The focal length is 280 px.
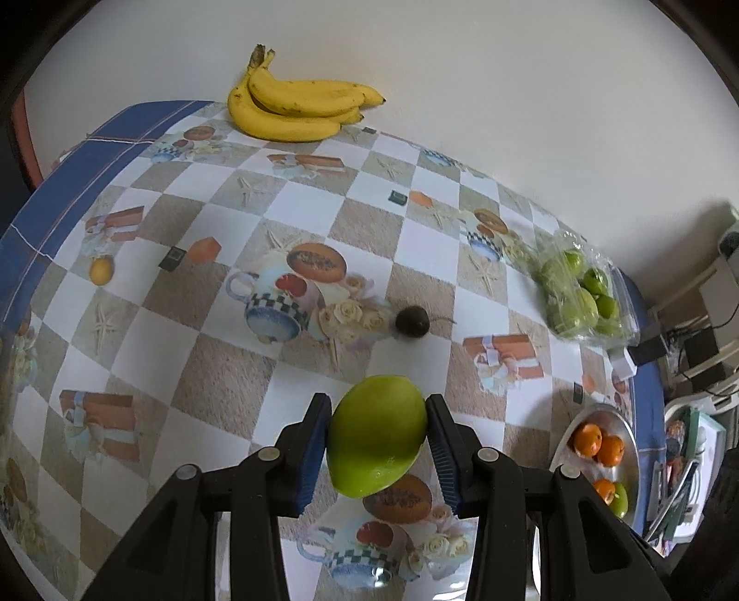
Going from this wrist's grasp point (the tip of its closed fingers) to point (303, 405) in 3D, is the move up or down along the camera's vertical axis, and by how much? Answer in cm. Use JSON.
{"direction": "down", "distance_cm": 2.1}

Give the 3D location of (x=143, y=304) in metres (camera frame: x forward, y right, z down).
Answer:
(0.178, -0.192, -0.017)

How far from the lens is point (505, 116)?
303mm

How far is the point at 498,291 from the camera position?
287mm

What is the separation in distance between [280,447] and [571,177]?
0.54m

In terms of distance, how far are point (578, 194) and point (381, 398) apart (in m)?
0.52

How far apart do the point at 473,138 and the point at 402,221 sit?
225 mm

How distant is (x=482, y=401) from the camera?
8.97 inches

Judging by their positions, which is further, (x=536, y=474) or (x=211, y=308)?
(x=211, y=308)

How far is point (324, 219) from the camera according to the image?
260mm

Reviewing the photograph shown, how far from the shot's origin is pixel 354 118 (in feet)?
1.12

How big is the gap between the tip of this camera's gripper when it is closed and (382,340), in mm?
98

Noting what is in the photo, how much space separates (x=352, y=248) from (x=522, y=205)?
0.31 meters

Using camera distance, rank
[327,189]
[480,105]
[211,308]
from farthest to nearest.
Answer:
[480,105]
[327,189]
[211,308]

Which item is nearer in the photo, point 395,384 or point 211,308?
point 395,384

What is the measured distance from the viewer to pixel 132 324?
0.555ft

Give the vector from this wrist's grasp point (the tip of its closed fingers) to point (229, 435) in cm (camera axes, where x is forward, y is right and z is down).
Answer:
(3.4, -9.8, 4.0)

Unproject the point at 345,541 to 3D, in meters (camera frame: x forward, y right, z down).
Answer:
(0.154, -0.020, 0.148)

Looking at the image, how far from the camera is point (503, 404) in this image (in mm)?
233

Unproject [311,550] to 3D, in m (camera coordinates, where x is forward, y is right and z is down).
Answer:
(0.145, -0.043, 0.152)

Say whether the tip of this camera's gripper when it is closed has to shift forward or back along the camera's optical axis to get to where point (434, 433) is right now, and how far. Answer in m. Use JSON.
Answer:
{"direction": "back", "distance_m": 0.030}

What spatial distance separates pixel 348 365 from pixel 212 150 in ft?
1.04

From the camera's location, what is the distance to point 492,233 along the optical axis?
1.070 feet

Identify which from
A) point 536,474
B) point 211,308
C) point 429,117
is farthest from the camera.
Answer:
point 429,117

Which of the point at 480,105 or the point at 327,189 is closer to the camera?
the point at 327,189

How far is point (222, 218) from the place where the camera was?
0.755 feet

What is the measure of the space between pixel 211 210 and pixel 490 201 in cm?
35.9
